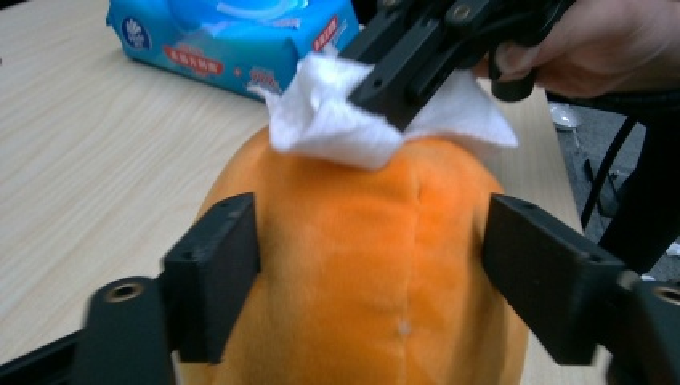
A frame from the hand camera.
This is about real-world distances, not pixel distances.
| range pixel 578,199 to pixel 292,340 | 1.35 metres |
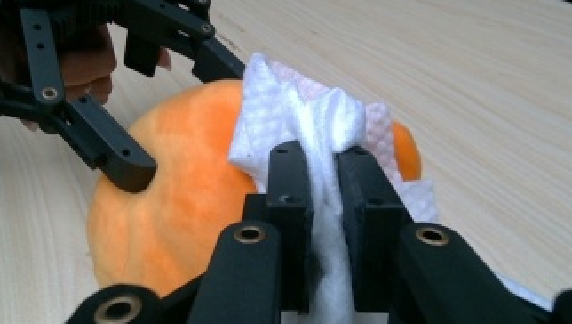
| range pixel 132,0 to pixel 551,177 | 0.27 metres |
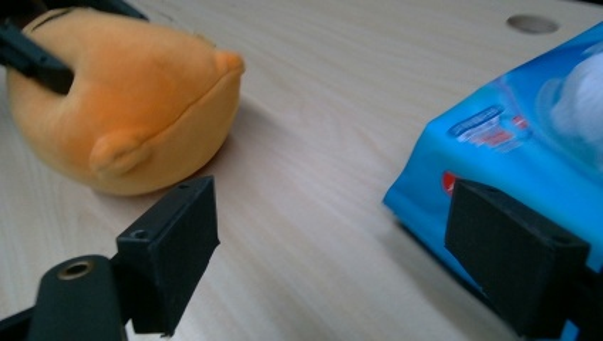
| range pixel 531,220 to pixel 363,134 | 0.17 metres |
